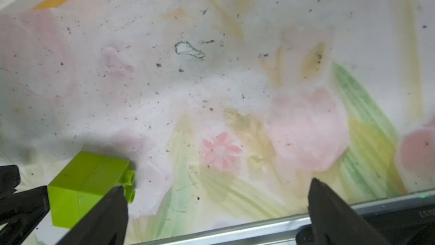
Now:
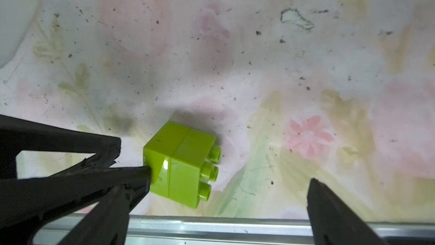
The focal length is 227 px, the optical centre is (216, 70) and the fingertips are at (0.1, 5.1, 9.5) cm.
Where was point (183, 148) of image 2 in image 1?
[92, 178]
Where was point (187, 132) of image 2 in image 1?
[99, 162]
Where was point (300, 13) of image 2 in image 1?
[191, 44]
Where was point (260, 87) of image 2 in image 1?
[170, 113]
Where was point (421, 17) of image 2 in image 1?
[287, 40]
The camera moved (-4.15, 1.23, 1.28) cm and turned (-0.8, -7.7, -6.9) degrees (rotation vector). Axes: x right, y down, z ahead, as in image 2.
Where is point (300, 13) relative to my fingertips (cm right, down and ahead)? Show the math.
Match in image 1: (191, 44)
Lens distortion: small
Without the rotation = (191, 44) rotated by (0.8, 7.7, 6.9) degrees = (225, 40)
Parallax in x = 225 - 300 = -75 px
Pixels from centre = 225 - 216 = 9 px
Depth = (focal length × move right - pixels from centre × move ahead) / parallax = (227 × (-4.15) - 9 × 1.28) / (-75) = (-942.05 - 11.52) / (-75) = -953.57 / (-75) = 12.7 cm
Right of the camera ≈ 4.7 cm
Down from the camera ≈ -3.0 cm
Offset = (right, down, depth) - fingertips = (4.7, -3.0, 12.7) - (0.1, 5.1, 9.5) = (4.6, -8.1, 3.2) cm
Between the fingers? no
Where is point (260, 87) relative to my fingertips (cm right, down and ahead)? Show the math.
Match in image 1: (170, 113)
Lens distortion: small
Without the rotation = (170, 113) rotated by (0.8, 7.7, 6.9) degrees = (197, 105)
Parallax in x = 197 - 260 = -63 px
Pixels from centre = 197 - 216 = -19 px
Depth = (focal length × move right - pixels from centre × move ahead) / parallax = (227 × (-4.15) - (-19) × 1.28) / (-63) = (-942.05 - (-24.32)) / (-63) = -917.73 / (-63) = 14.6 cm
Right of the camera = (x - centre x) × depth / focal length = (260 - 216) × 14.6 / 227 = 2.8 cm
Down from the camera = (y - centre y) × depth / focal length = (87 - 70) × 14.6 / 227 = 1.1 cm
Offset = (right, down, depth) - fingertips = (2.8, 1.1, 14.6) - (0.1, 5.1, 9.5) = (2.7, -4.0, 5.1) cm
Between the fingers? no
